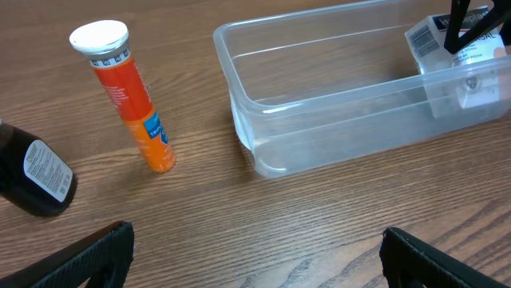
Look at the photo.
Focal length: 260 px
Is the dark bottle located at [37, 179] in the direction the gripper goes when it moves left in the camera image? Yes
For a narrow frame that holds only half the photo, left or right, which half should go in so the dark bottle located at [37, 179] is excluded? Right
